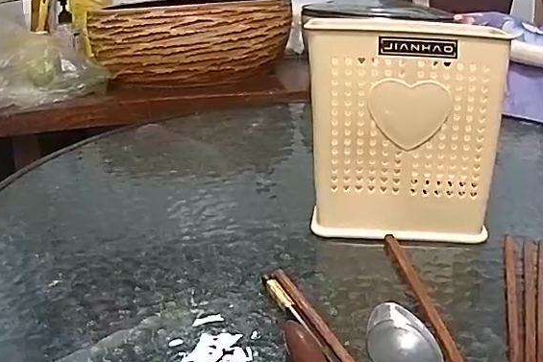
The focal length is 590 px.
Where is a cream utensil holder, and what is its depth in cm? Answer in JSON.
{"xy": [403, 97], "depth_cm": 38.1}
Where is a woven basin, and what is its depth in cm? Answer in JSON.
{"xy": [158, 40], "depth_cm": 90.5}
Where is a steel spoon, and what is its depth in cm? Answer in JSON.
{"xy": [403, 349], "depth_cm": 28.3}
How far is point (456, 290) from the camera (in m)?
0.37
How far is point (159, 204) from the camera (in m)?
0.52
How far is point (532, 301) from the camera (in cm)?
33.8
